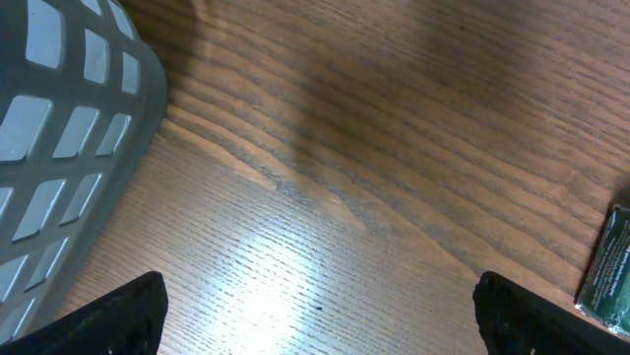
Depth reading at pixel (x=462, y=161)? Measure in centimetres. 18.6 centimeters
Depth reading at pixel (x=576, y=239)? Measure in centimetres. 18.2 centimeters
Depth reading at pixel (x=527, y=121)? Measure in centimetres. 18.2 centimeters
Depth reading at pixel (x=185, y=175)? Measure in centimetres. 20.4 centimeters
